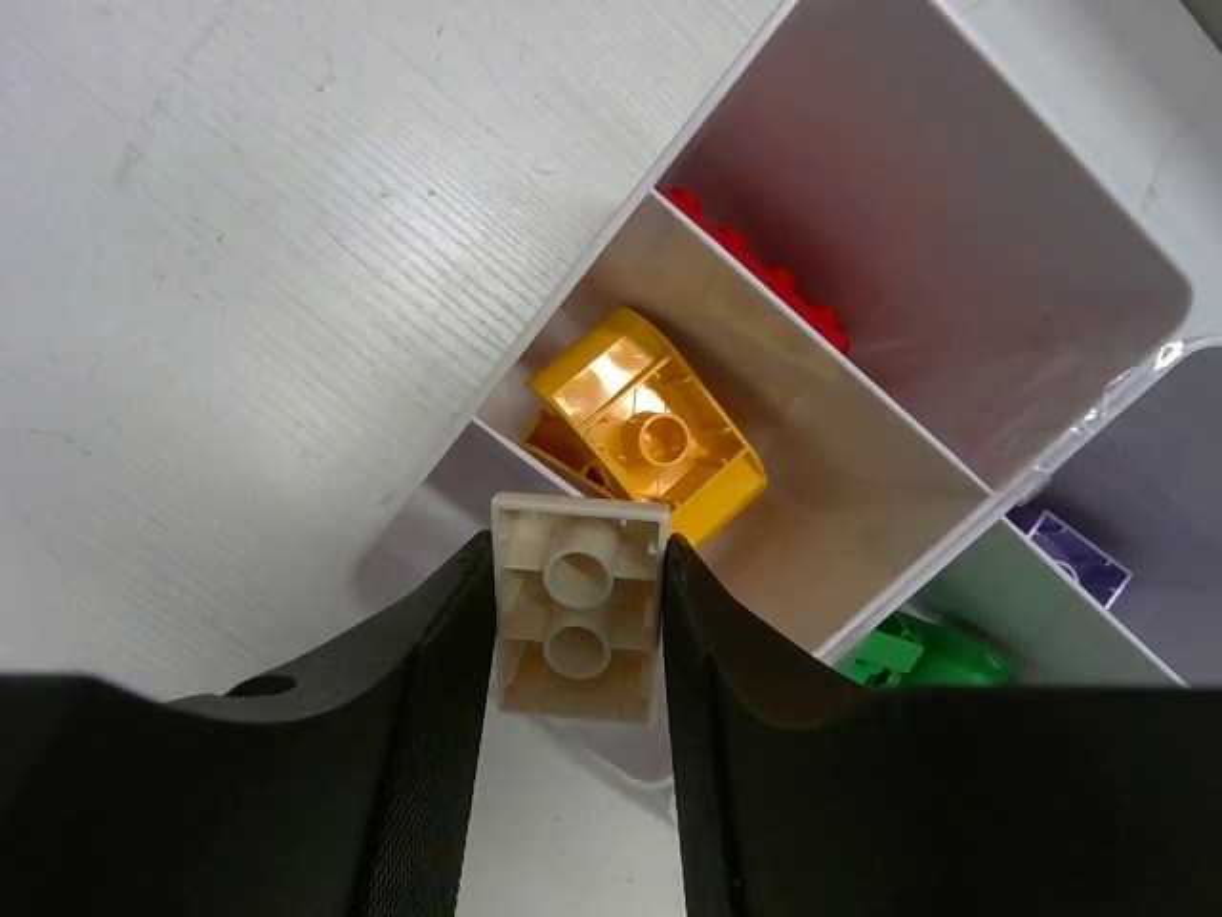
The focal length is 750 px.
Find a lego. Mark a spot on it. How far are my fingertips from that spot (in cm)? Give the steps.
Where the fingertips would meet: pixel (579, 553), depth ≈ 14.9 cm
Lego: pixel (621, 386), depth ≈ 18.2 cm
Ahead = object depth − fingertip depth = 18.2 − 14.9 = 3.3 cm
Right of the fingertips ≈ 0.9 cm
Down from the fingertips ≈ -3.7 cm
Total distance = √(ahead² + right² + down²) = √(3.3² + 0.9² + (-3.7)²) = 5.0 cm
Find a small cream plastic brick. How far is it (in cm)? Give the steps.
Location: (579, 562)
Edge pixels: (567, 715), (582, 500)
Size in the image = √((582 − 567)² + (715 − 500)²) = 216 px
Real size ≈ 4.2 cm
Depth = focal length × real size ÷ size in the image = 750 × 4.2 ÷ 216 = 14.6 cm
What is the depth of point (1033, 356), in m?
0.165
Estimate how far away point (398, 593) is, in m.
0.234
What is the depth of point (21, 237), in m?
0.205
